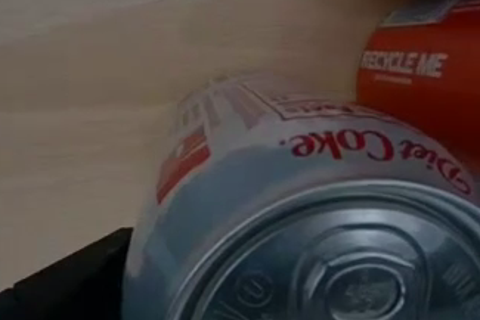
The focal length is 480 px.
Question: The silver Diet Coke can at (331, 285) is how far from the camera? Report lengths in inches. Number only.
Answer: 2.7

